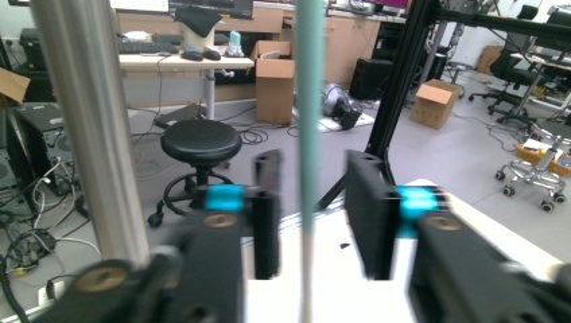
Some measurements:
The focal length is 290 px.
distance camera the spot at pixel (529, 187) around 207.6cm
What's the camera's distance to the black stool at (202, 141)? around 113.1cm
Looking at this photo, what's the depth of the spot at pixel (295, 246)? around 47.7cm
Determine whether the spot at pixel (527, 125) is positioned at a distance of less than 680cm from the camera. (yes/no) yes
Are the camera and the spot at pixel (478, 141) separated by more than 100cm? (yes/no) yes
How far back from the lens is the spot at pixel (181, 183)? around 150.4cm
